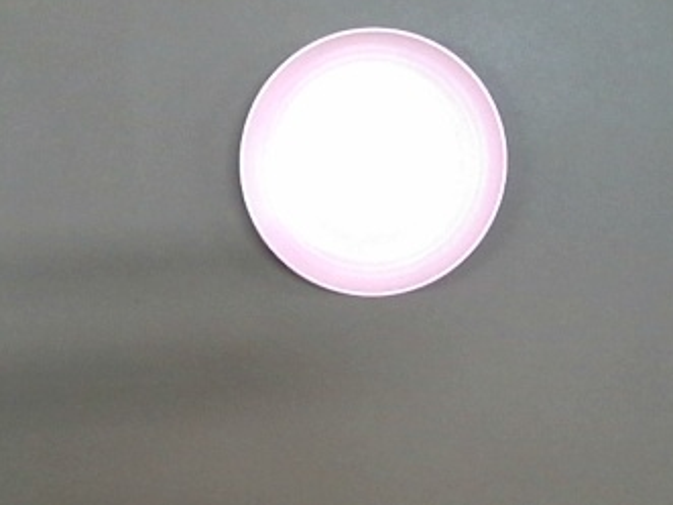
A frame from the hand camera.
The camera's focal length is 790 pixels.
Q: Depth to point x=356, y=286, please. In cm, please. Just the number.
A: 60.1
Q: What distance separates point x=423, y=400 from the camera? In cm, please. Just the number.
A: 63.1
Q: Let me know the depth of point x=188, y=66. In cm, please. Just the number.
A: 59.3
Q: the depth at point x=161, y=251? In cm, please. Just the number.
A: 61.3
